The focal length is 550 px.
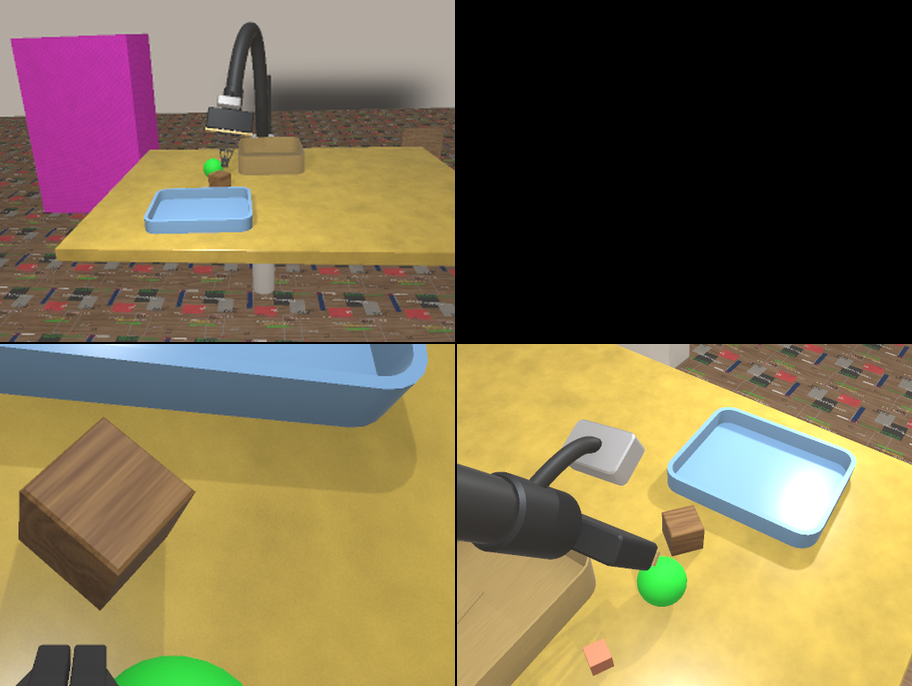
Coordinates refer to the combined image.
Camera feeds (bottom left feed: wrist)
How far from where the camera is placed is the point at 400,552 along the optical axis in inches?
10.19

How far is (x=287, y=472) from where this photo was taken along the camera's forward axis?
25.7cm

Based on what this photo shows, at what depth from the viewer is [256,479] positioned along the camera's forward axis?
0.25m

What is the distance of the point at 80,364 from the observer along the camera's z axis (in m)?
0.21

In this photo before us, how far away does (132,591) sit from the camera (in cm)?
20.6

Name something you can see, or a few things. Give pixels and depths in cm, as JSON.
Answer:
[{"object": "block", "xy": [100, 511], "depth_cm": 17.0}]

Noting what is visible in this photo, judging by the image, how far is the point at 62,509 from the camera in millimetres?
166

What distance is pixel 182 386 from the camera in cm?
23.7
